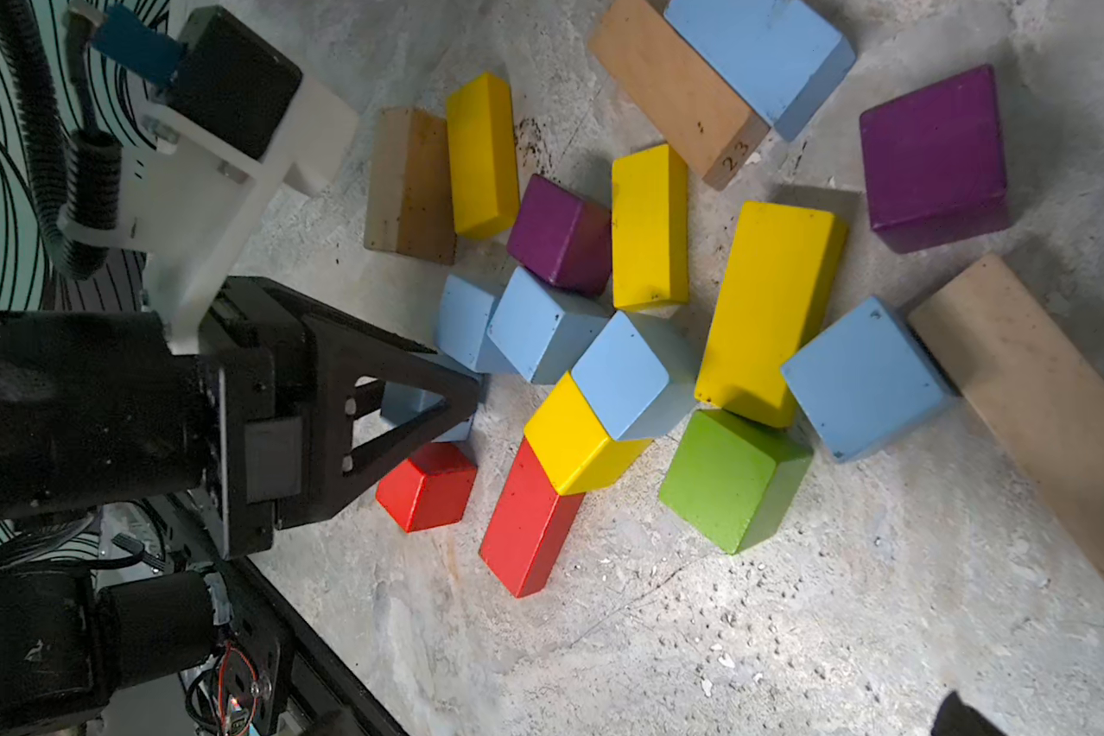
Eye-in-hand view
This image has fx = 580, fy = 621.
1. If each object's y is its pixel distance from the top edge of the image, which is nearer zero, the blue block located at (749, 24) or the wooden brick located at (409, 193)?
the blue block
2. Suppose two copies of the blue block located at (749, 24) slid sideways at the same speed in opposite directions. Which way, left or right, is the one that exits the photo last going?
left
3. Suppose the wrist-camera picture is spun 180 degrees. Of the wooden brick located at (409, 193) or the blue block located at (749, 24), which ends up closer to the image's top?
the wooden brick
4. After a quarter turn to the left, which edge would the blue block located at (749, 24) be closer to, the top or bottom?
top
